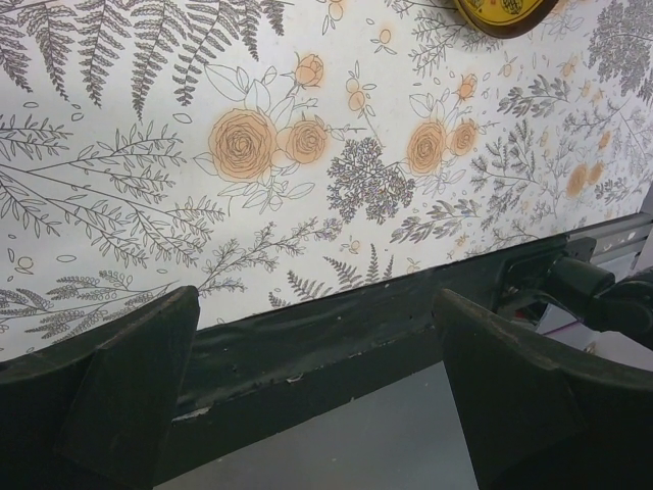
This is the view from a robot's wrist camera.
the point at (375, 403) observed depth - 399 millimeters.
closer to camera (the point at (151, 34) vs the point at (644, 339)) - The point at (151, 34).
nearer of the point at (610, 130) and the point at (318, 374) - The point at (318, 374).
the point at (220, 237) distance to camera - 236 millimeters.
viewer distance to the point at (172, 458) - 282 millimeters.
